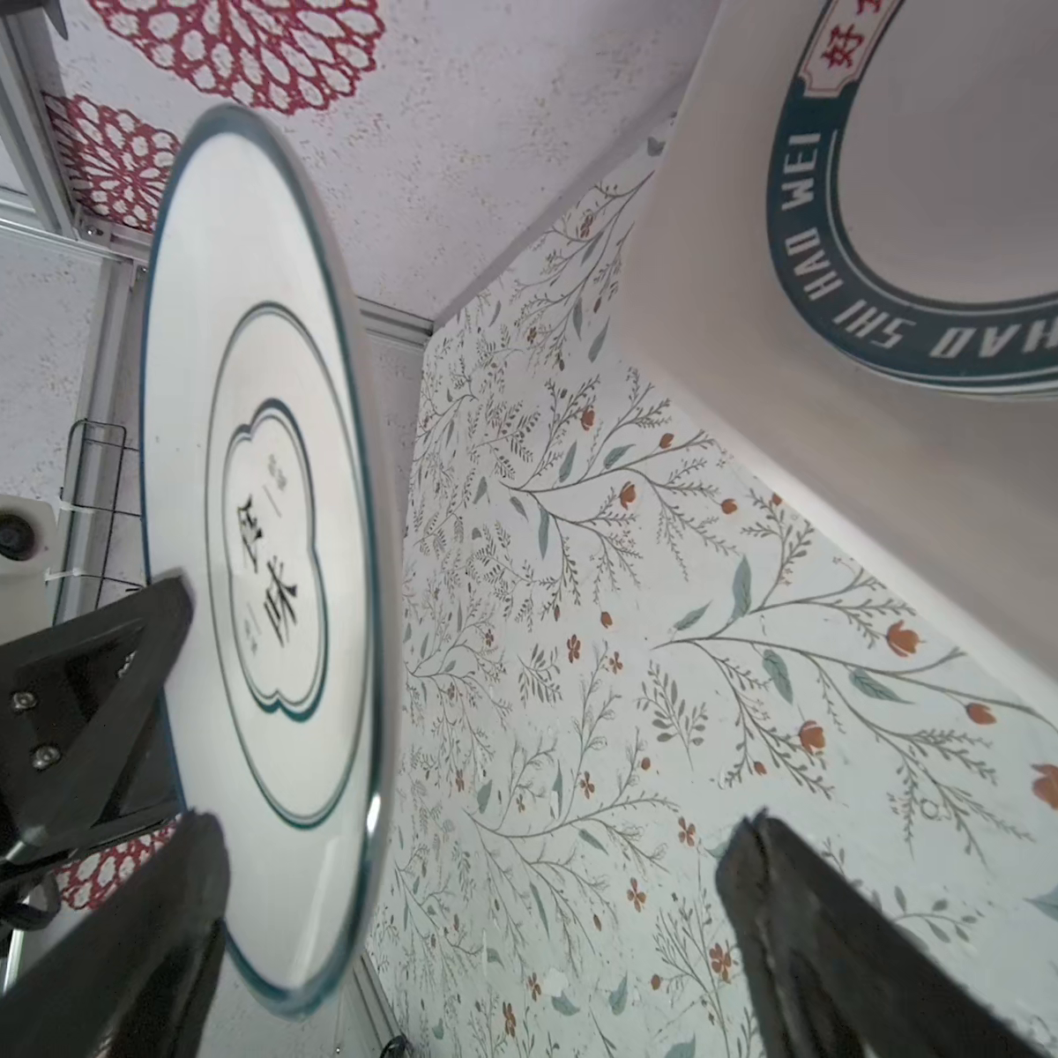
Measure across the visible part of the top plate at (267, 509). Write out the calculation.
True size ≈ 17.6 cm
Edge pixels: (210, 111), (333, 987)
Apparent size = sqrt((333 - 210)^2 + (987 - 111)^2) = 885 px
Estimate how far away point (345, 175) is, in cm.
55.3
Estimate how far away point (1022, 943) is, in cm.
17.7
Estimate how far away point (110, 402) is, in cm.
67.0
